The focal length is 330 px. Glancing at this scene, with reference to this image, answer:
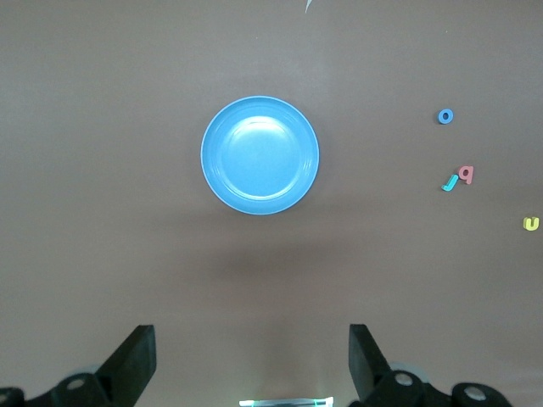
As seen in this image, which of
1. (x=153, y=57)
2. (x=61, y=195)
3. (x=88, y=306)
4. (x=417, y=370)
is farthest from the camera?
(x=417, y=370)

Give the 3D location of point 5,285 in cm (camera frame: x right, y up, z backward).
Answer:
(-50.7, -14.7, -61.5)

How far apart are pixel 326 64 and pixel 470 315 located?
55.6 centimetres

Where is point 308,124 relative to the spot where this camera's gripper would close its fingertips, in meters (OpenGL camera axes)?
(0.066, 0.198, -0.372)

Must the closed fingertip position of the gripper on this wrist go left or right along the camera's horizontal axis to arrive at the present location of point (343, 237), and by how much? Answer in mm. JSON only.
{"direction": "right", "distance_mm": 138}

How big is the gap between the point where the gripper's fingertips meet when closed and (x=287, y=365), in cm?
56.5

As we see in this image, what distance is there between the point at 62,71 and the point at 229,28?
11.20 inches

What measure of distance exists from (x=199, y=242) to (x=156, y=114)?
0.237 metres

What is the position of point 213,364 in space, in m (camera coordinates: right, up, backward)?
(-0.123, -0.317, -0.661)

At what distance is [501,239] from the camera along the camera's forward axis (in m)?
0.615

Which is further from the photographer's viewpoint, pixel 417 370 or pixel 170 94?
pixel 417 370

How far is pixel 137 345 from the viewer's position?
13.0 centimetres

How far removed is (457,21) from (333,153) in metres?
0.289

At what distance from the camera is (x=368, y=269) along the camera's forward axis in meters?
0.622

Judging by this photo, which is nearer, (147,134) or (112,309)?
(147,134)

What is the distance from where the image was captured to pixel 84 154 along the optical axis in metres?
0.566

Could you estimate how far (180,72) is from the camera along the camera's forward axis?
0.540 meters

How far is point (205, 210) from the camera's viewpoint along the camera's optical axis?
591 millimetres

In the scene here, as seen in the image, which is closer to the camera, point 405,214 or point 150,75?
point 150,75

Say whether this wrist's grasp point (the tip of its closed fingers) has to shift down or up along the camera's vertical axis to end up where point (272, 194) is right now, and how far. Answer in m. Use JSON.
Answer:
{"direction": "up", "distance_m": 0.084}

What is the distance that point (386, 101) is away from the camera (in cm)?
55.6

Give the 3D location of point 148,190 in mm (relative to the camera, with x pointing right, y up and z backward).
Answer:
(-223, 30, -581)

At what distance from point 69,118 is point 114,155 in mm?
94

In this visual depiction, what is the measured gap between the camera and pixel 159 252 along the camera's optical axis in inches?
23.87

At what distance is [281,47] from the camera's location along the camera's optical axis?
0.535 m

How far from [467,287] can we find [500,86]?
37.1cm

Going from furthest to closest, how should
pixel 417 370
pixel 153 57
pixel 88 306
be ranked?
pixel 417 370 > pixel 88 306 > pixel 153 57
